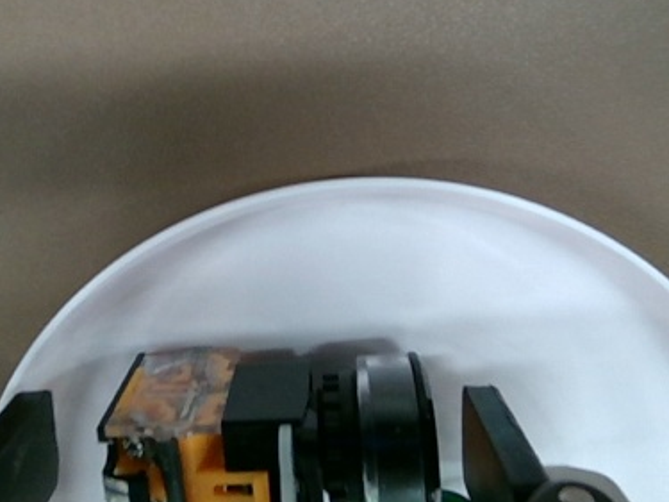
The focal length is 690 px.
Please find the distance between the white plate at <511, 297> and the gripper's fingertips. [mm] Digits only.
64
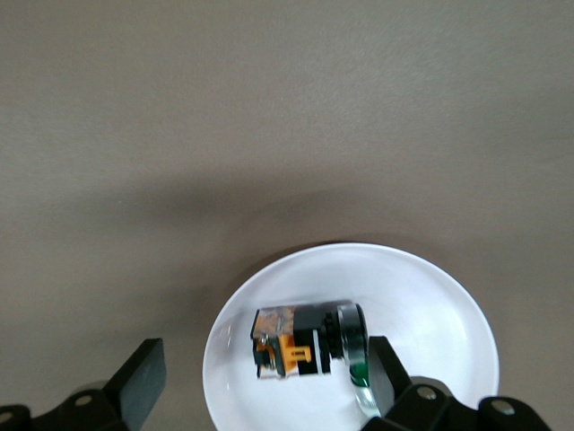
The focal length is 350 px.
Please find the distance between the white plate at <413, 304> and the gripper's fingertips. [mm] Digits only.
106
